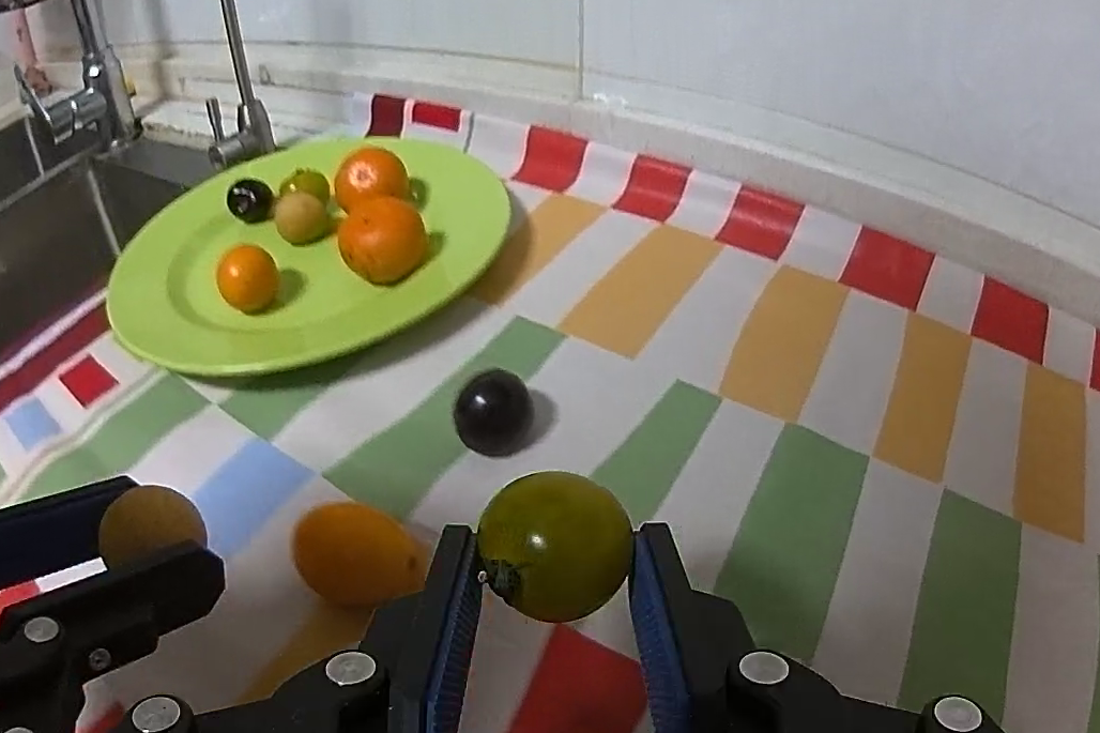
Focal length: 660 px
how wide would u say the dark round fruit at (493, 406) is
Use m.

Approximately 0.027 m.

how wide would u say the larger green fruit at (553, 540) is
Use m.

Approximately 0.027 m.

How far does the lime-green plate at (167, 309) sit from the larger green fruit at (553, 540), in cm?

Just about 26.5 cm.

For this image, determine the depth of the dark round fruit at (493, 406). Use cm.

Approximately 22.4 cm.

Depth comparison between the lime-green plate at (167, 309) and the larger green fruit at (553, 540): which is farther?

It's the lime-green plate.

